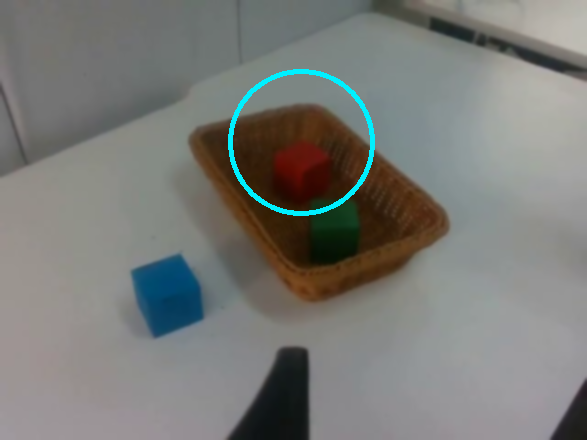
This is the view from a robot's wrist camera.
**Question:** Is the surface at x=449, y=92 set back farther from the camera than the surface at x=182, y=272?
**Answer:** Yes

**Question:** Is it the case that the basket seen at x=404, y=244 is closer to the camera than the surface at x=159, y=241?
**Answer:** Yes

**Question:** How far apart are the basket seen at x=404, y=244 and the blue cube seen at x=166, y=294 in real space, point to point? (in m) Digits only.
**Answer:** 0.230

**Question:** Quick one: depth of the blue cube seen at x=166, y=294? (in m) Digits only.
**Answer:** 0.505

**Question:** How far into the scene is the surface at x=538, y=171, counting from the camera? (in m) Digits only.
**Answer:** 0.759

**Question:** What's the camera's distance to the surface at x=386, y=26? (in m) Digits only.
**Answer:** 1.149

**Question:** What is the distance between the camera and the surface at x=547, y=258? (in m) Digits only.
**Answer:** 0.629

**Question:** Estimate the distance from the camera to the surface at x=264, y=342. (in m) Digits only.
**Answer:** 0.529

